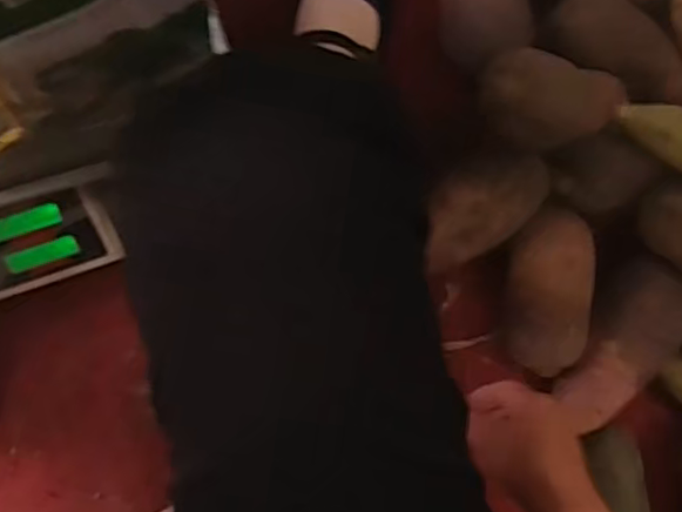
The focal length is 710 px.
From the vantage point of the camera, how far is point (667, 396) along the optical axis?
2.291 feet

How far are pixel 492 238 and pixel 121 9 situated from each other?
418 millimetres

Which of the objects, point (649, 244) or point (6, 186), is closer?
point (6, 186)

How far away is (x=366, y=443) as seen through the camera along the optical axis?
1.241 ft

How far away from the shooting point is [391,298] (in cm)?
39.8

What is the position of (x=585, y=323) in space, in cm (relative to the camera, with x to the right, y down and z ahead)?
(22.7, 6.3, 65.1)

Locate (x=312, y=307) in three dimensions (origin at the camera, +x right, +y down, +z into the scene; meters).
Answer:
(-0.015, 0.028, 0.397)

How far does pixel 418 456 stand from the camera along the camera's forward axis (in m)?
0.374

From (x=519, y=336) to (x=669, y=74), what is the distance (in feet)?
0.933

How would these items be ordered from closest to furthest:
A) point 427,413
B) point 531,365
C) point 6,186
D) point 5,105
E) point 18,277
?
point 5,105
point 427,413
point 6,186
point 18,277
point 531,365

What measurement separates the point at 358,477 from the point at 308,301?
98 mm

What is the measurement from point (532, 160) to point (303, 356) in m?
0.333

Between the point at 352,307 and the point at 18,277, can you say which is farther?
the point at 18,277

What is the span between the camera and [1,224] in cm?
58.1

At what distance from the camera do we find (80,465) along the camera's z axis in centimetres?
65.7

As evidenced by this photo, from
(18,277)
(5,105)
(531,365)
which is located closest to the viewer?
(5,105)

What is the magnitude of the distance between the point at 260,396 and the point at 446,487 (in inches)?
4.28

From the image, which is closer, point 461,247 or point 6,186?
point 6,186

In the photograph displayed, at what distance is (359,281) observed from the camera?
0.401 meters

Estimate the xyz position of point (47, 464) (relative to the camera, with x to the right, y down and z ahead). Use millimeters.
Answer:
(-263, 187, 654)

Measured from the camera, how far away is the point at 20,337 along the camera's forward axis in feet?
2.120

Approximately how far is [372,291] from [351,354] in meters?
0.037

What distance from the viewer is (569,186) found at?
2.137 feet
